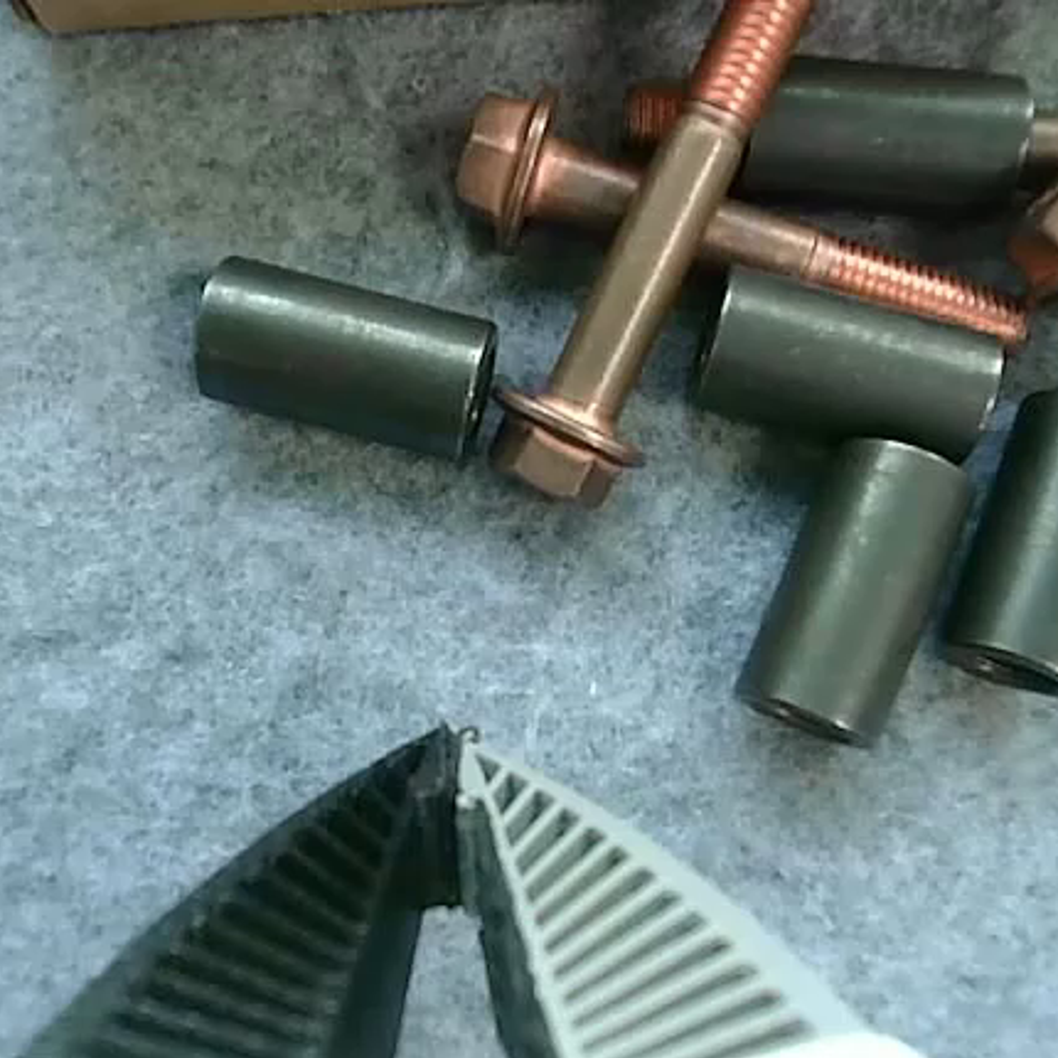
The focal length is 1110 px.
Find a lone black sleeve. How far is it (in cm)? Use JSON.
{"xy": [345, 360], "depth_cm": 12.8}
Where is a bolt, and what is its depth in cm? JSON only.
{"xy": [653, 244], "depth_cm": 12.8}
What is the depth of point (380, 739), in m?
0.138
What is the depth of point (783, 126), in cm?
13.5
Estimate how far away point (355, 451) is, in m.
0.142
